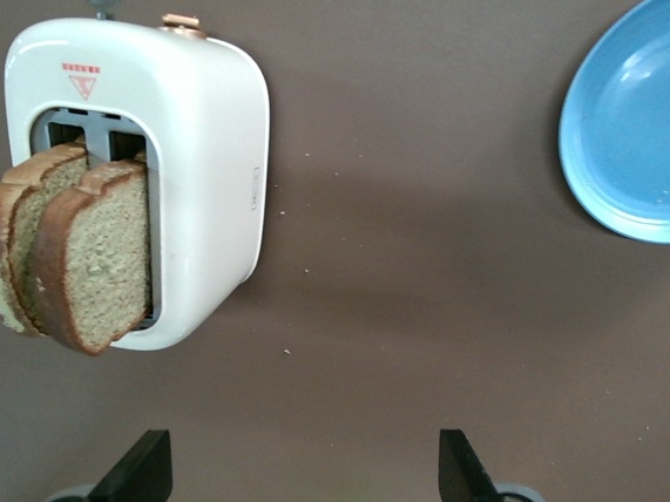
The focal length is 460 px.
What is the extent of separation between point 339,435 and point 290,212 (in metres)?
0.28

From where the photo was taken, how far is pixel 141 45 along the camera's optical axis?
0.27 metres

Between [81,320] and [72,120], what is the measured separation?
127 mm

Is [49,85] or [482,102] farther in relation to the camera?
[482,102]

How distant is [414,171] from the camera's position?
42.0 cm

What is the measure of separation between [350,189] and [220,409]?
0.32m

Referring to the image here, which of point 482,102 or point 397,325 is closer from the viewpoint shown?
point 482,102

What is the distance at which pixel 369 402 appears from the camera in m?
0.51

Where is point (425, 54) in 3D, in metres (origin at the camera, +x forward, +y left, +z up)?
(0.387, -0.076, 0.165)

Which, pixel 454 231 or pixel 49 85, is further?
pixel 454 231

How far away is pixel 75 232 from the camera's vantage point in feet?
0.78

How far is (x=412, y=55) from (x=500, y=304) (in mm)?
246

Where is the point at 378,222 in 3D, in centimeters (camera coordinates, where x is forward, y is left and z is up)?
(44.1, -4.2, 2.7)

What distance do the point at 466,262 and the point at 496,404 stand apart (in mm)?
169

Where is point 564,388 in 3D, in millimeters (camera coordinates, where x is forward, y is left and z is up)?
(467, -240, -144)

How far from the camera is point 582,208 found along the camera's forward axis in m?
0.41

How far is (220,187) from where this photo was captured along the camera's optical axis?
0.33 meters

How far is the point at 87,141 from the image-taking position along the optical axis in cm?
29.1

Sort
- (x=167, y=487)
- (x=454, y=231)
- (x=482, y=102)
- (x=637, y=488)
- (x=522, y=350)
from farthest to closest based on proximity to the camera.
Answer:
(x=637, y=488)
(x=522, y=350)
(x=454, y=231)
(x=482, y=102)
(x=167, y=487)

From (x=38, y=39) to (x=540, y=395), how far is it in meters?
0.52

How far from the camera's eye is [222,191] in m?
0.33

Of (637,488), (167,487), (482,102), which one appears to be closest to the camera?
(167,487)

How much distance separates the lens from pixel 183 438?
1.883 ft
